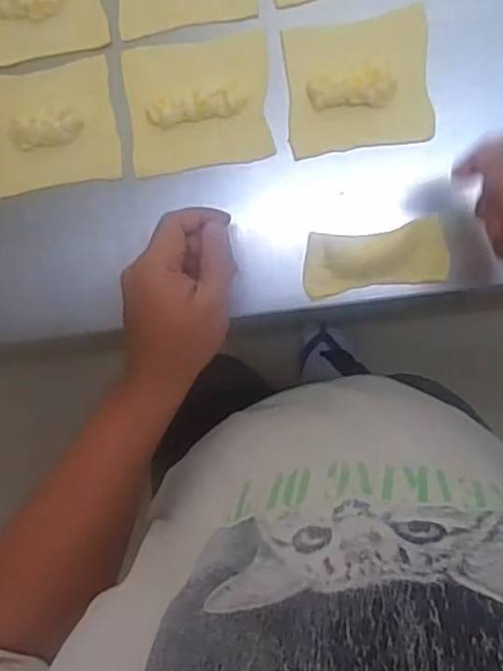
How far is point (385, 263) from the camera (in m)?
0.480
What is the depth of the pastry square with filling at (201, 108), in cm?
49.3
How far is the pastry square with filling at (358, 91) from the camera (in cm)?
47.6
